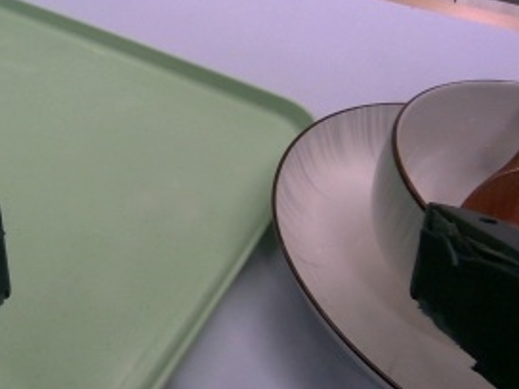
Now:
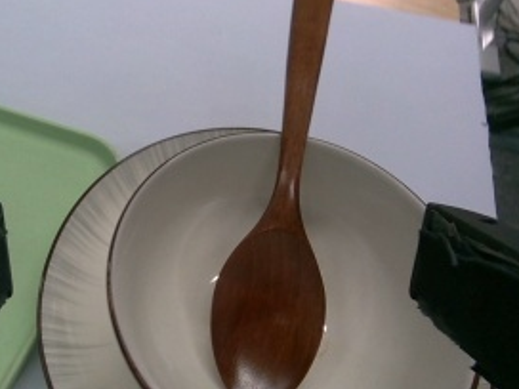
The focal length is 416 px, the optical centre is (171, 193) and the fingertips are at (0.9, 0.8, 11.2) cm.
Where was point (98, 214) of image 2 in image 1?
[309, 157]
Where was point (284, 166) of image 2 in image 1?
out of view
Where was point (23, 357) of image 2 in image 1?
[247, 256]
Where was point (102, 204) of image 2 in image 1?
[312, 149]
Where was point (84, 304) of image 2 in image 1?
[301, 230]
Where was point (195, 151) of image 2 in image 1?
[442, 91]
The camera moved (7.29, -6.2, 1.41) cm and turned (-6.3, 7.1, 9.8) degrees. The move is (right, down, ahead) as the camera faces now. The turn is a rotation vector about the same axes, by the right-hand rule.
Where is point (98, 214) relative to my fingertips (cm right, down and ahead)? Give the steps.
In image 1: (309, 157)
Lens distortion: small
Without the rotation = (309, 157) rotated by (6.3, -7.1, -9.8) degrees = (244, 94)
Disparity in x = 244 - 98 = 146 px
Pixels from centre = 244 - 171 = 73 px
Depth = (focal length * move right - pixels from centre * move ahead) / disparity = (416 * 7.29 - 73 * 1.41) / 146 = (3032.64 - 102.93) / 146 = 2929.71 / 146 = 20.1 cm
Right of the camera = (x - centre x) * depth / focal length = (98 - 171) * 20.1 / 416 = -3.5 cm
Down from the camera = (y - centre y) * depth / focal length = (214 - 193) * 20.1 / 416 = 1.0 cm
From the fingertips = (right, down, depth) - fingertips = (-3.5, 1.0, 20.1) - (0.9, 0.8, 11.2) = (-4.4, 0.2, 8.9) cm
Would closing now pinch that exact spot? no
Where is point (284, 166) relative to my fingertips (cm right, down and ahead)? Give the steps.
In image 1: out of view, so can't triangulate
Depth ≈ 15.5 cm
Right of the camera = (x - centre x) * depth / focal length = (284 - 171) * 15.5 / 416 = 4.2 cm
Down from the camera = (y - centre y) * depth / focal length = (166 - 193) * 15.5 / 416 = -1.0 cm
From the fingertips = (right, down, depth) - fingertips = (4.2, -1.0, 15.5) - (0.9, 0.8, 11.2) = (3.3, -1.8, 4.3) cm
Would closing now pinch that exact spot? no
